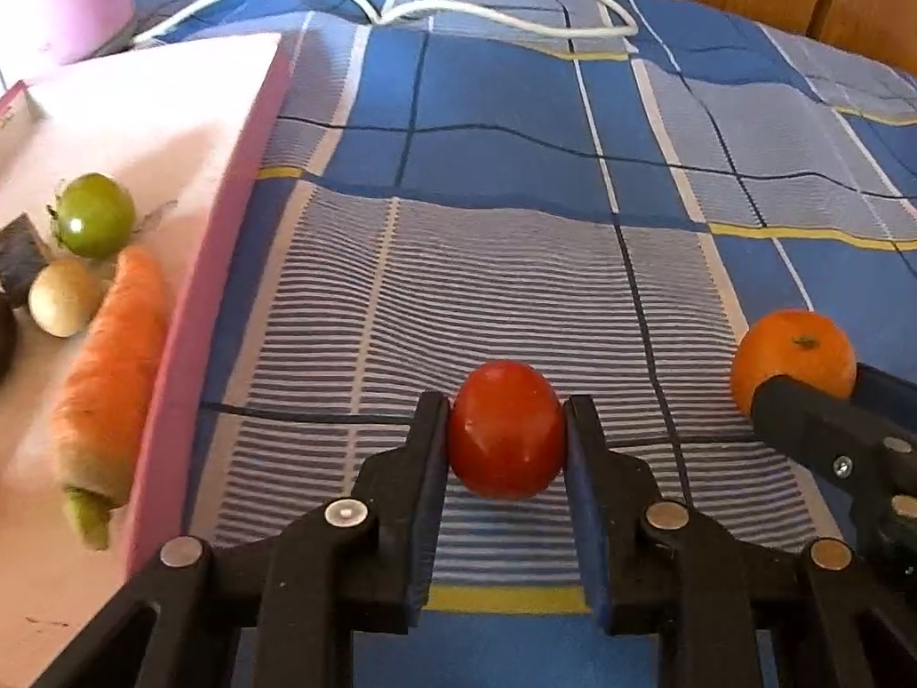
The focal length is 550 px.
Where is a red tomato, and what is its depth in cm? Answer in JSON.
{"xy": [506, 425], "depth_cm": 10.8}
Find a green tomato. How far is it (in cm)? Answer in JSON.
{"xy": [95, 216], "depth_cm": 15.9}
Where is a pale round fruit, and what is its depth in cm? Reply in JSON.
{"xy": [64, 298], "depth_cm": 13.8}
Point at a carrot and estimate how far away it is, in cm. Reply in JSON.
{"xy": [113, 385], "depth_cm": 11.1}
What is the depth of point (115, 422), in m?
0.104
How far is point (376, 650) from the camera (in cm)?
10.4
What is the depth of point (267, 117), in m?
0.228
